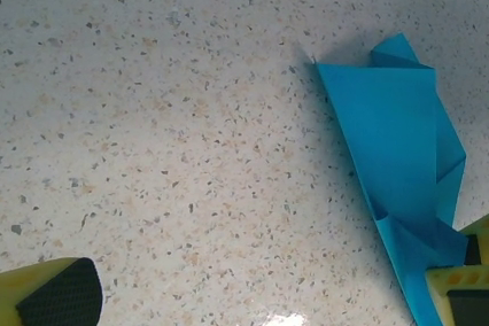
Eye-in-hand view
Robot, how far forward along the gripper's axis is the spot located at (393, 131) from your fingertips? Give it in cm. Leave out the unit.
17.4
so is the spot located at (393, 131) left of the tool tip or what
(Y/N)
N.
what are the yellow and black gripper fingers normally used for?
grasping and holding things
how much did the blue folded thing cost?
i can't tell its price from the photo.
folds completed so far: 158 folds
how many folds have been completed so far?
158 folds have been completed so far.
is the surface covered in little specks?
yes, it's speckled all over.
